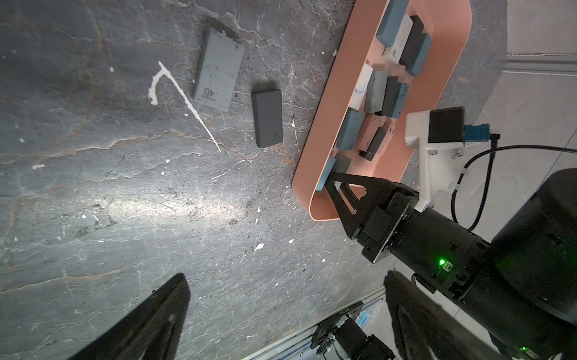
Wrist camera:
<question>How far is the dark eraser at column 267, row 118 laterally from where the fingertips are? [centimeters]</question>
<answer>1.7 centimeters to the left</answer>
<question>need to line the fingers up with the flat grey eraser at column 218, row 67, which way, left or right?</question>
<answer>left</answer>
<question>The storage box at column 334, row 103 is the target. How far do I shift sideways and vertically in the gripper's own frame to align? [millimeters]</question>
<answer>44 millimeters to the right and 56 millimeters up</answer>
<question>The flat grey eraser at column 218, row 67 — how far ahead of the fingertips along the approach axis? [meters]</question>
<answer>0.090 meters</answer>
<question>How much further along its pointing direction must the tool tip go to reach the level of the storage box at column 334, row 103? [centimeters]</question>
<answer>13.7 centimeters</answer>
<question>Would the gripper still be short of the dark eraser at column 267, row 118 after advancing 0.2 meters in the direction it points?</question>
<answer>nope</answer>
